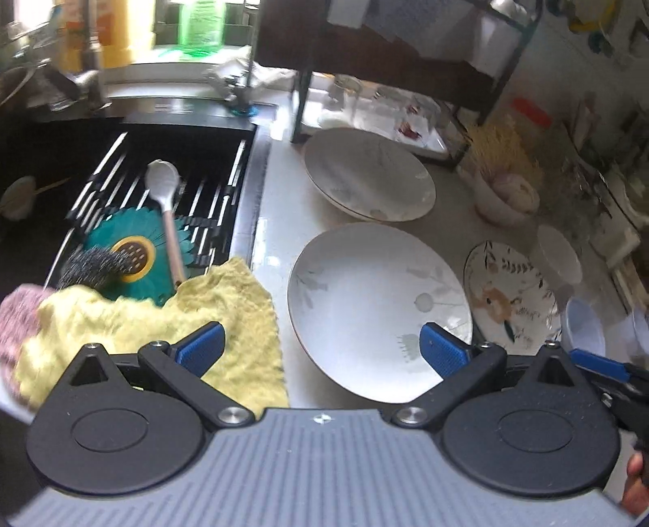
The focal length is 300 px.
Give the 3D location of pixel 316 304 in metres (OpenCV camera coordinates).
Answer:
(-0.008, 0.045, 0.279)

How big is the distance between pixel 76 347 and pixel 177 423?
21.6 centimetres

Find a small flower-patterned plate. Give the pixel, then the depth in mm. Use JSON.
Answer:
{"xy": [510, 297], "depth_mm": 345}

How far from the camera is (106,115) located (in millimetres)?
385

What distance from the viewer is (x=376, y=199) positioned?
387 mm

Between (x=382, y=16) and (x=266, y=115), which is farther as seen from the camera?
(x=266, y=115)

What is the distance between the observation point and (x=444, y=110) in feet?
1.615

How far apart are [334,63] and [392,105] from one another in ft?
0.393

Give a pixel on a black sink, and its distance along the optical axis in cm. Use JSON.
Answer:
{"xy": [121, 161], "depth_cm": 39.2}

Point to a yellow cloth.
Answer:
[194,324]

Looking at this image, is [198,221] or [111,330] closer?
[111,330]

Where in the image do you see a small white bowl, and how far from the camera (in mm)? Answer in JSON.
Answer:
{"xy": [562, 252], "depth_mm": 408}

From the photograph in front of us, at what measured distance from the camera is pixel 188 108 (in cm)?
43.3

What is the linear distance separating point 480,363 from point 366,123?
1.559ft

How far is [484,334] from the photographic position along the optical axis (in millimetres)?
298

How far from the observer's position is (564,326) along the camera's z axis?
0.983 feet

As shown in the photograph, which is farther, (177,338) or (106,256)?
(106,256)

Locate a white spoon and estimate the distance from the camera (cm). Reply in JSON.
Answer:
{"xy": [163, 190], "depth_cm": 38.6}

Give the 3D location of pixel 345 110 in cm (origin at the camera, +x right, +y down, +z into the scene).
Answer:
(3.5, -24.2, 46.7)

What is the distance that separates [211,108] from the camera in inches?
17.42

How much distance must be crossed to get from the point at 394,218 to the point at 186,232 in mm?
275

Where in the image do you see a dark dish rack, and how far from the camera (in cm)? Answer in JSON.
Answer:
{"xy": [390, 61], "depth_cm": 37.8}

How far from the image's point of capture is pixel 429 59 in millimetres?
361
